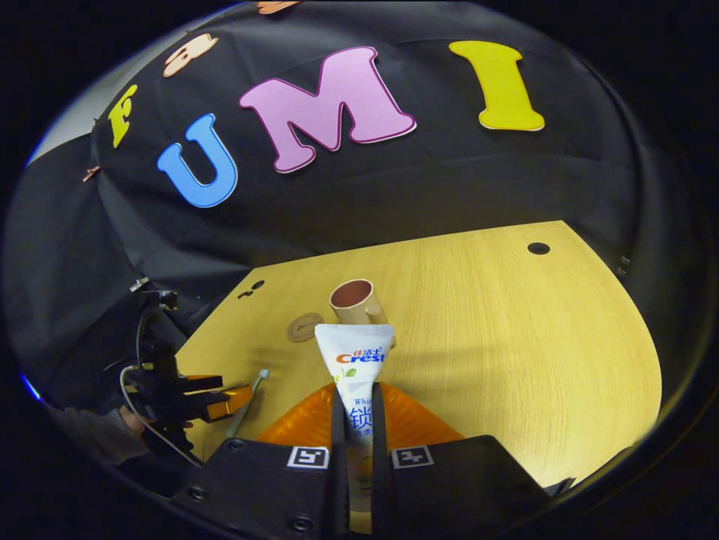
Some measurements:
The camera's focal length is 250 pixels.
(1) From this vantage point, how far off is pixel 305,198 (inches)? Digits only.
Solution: 24.4
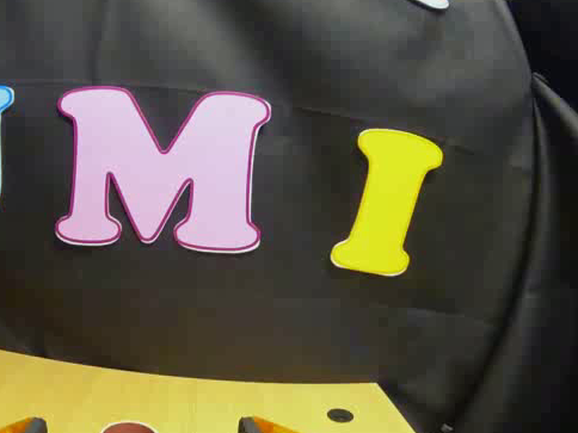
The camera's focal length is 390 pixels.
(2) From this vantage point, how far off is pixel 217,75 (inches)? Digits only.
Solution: 24.0
